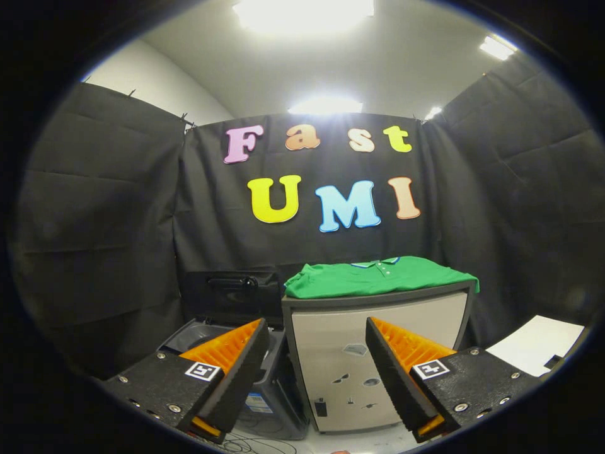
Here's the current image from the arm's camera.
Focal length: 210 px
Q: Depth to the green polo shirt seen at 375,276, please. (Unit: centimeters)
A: Around 43.3 centimeters
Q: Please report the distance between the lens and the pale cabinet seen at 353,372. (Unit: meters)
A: Around 0.352 meters
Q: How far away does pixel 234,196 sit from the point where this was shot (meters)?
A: Around 1.205 meters
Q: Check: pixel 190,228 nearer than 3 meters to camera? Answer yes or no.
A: Yes
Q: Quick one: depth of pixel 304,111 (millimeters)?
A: Around 1358 millimeters
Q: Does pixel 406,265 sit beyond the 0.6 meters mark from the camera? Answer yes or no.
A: No
